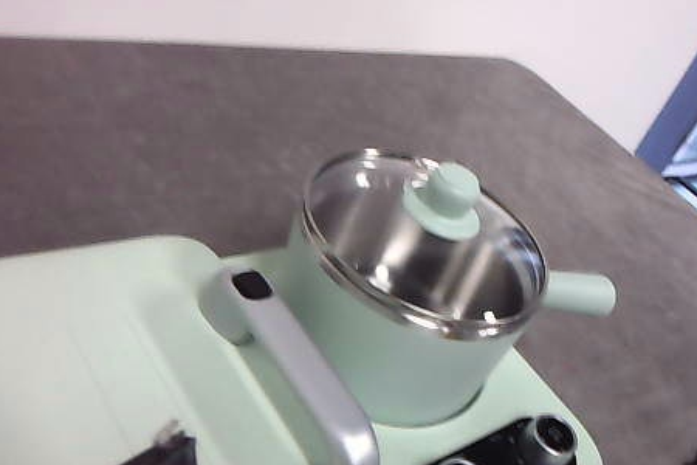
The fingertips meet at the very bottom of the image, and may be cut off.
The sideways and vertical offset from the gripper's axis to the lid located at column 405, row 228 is 0.027 m to the left and 0.040 m down.
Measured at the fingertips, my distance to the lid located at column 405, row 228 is 0.284 m.
